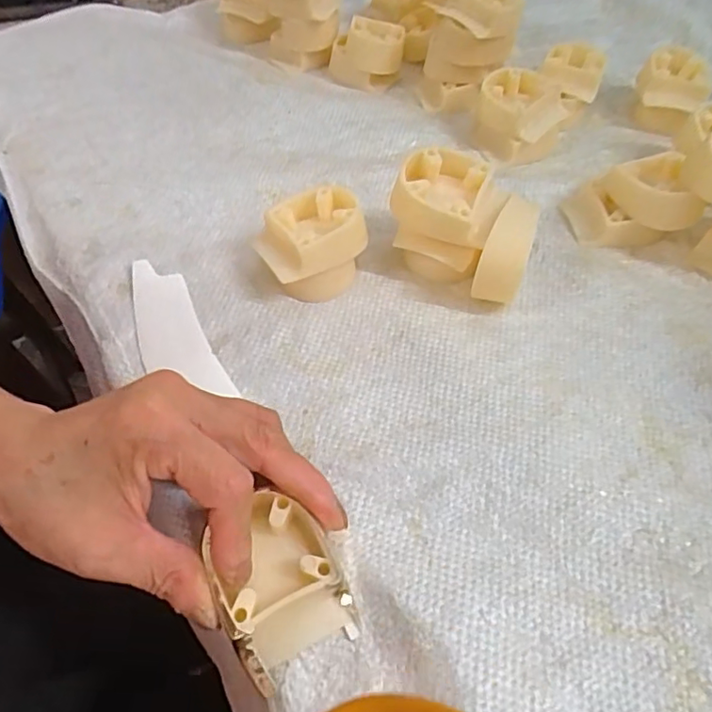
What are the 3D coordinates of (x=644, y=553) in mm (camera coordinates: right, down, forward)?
(123, 84, 235)

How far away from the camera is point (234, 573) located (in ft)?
0.663

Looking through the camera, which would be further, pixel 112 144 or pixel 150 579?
pixel 112 144

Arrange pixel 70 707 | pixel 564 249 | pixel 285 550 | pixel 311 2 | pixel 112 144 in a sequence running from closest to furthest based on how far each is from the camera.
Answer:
pixel 285 550
pixel 70 707
pixel 564 249
pixel 112 144
pixel 311 2

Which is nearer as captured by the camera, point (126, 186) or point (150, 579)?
point (150, 579)

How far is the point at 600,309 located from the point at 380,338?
13.1cm

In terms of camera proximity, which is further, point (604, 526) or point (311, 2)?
point (311, 2)

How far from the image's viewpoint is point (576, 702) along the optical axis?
0.649 ft

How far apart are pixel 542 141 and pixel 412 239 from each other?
0.164 metres

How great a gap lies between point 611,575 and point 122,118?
44.0 cm

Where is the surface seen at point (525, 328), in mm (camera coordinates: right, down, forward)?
(96, -16, 312)

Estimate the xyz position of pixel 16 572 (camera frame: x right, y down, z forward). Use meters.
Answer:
(-0.195, 0.124, 0.316)

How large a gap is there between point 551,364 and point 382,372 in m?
0.091

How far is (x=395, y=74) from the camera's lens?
0.464m

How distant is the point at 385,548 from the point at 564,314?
0.175 m

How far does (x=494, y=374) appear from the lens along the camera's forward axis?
11.44 inches

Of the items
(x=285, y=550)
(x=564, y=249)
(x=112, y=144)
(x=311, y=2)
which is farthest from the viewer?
(x=311, y=2)

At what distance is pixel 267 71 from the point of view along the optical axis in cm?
47.8

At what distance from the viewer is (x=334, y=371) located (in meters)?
0.289

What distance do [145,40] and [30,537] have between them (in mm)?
443

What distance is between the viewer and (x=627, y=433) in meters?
0.271

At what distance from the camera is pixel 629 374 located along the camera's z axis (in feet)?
0.965

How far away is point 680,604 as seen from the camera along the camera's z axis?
0.222 meters
